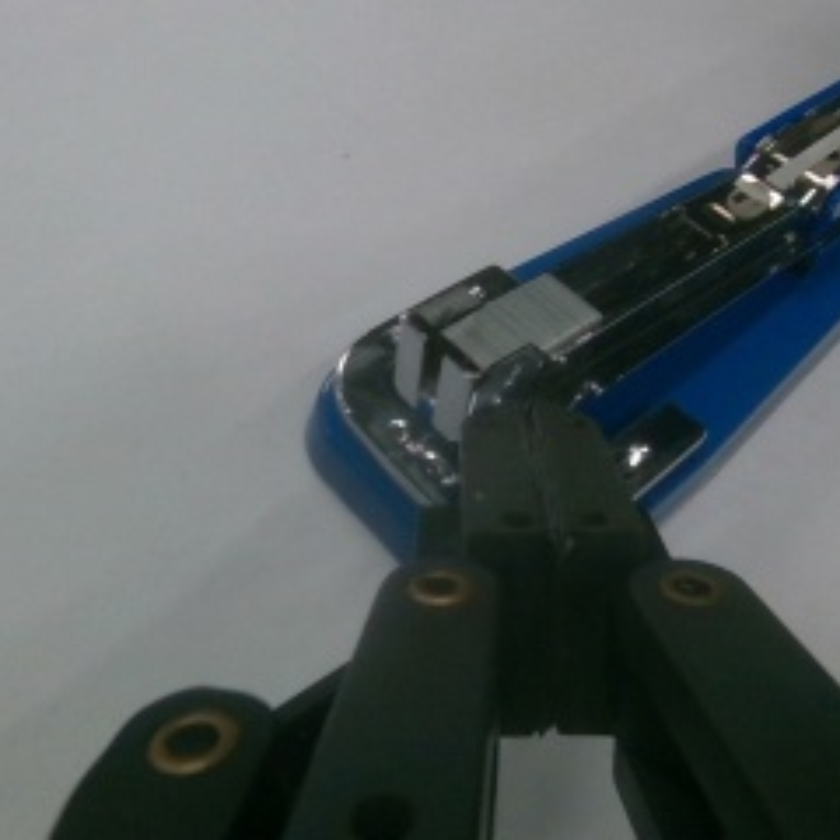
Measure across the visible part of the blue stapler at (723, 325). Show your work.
Physical span ~ 4.5 cm
Endpoints: (657, 202), (768, 408)
Span in pixels = sqrt((768 - 657)**2 + (408 - 202)**2) = 234 px
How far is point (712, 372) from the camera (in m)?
0.144
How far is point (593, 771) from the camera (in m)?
0.109
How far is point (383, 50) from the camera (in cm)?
23.1
